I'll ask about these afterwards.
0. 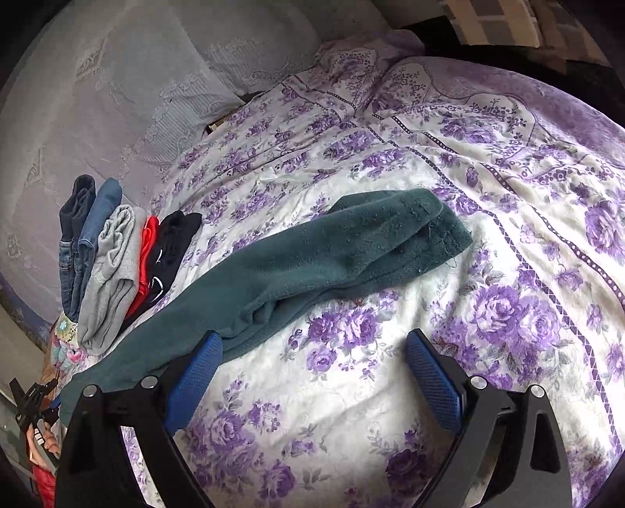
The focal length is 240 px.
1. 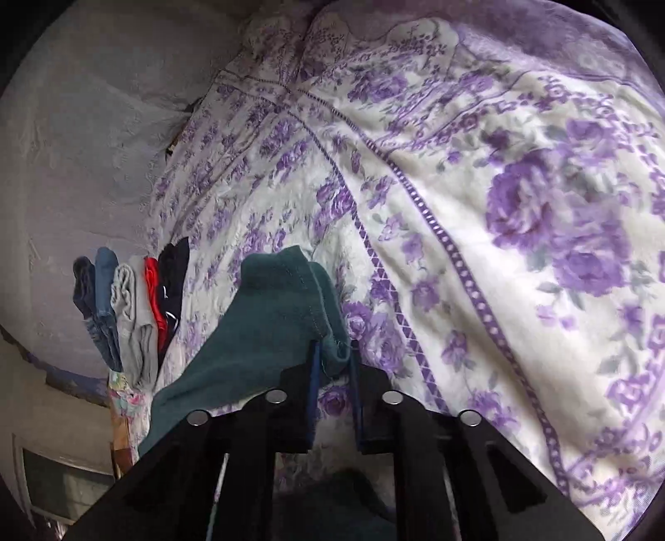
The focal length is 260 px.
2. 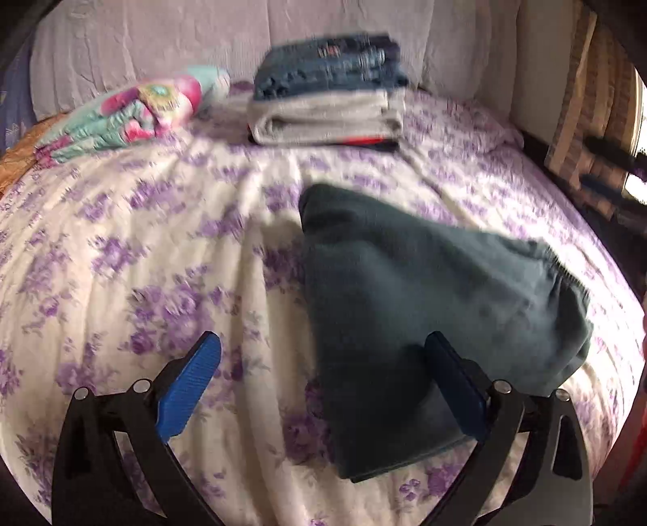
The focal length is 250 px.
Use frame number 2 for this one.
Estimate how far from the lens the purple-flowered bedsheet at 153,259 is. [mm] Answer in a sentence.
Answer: The z-distance from the camera to the purple-flowered bedsheet at 153,259 is 156 millimeters.
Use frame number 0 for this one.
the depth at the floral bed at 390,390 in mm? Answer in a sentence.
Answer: From where the picture was taken, the floral bed at 390,390 is about 90 millimeters away.
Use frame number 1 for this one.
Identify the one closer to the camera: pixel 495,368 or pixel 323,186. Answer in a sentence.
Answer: Comparing how far pixel 495,368 and pixel 323,186 are from the camera, the nearer is pixel 495,368.
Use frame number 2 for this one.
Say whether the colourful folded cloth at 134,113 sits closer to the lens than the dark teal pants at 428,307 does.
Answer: No.
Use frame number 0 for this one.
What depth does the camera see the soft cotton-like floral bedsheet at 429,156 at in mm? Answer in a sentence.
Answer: The depth of the soft cotton-like floral bedsheet at 429,156 is 181 millimeters.
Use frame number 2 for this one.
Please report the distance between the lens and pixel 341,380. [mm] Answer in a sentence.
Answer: Seen from the camera, pixel 341,380 lies at a depth of 100 millimeters.
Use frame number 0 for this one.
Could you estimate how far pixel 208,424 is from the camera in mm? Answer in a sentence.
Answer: From the lens, pixel 208,424 is about 119 millimeters away.
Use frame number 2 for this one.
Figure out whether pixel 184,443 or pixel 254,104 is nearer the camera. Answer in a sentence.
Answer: Of the two, pixel 254,104 and pixel 184,443, the one nearest the camera is pixel 184,443.
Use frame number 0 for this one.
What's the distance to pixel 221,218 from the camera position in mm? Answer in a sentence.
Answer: The depth at pixel 221,218 is 329 millimeters.
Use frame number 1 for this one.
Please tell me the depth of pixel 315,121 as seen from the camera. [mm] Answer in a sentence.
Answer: From where the picture was taken, pixel 315,121 is about 213 millimeters away.
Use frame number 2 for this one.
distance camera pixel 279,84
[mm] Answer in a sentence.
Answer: The distance between the lens and pixel 279,84 is 284 millimeters.
